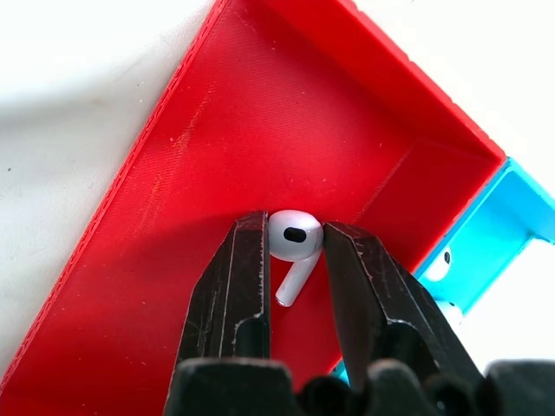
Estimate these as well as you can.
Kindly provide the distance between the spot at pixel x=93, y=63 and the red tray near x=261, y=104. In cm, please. 4.1
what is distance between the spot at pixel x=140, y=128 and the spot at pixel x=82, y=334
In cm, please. 6.5
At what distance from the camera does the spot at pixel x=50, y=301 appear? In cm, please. 9.8
